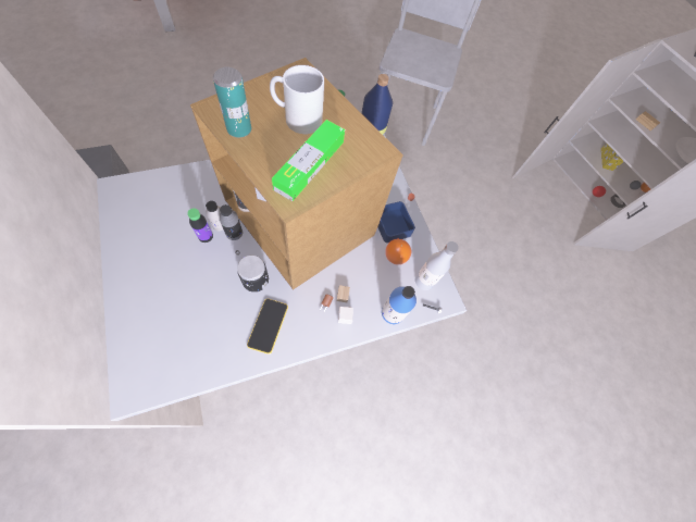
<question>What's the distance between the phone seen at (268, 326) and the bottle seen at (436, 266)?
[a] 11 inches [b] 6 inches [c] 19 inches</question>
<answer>[c] 19 inches</answer>
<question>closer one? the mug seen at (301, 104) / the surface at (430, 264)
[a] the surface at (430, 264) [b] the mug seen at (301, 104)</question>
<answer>[b] the mug seen at (301, 104)</answer>
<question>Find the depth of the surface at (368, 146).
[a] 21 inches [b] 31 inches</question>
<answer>[b] 31 inches</answer>
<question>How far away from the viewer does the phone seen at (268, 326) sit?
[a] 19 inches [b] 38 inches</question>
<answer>[b] 38 inches</answer>
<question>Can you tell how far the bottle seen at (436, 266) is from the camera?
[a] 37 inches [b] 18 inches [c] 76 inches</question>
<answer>[a] 37 inches</answer>
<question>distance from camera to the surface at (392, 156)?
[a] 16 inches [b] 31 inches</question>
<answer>[b] 31 inches</answer>
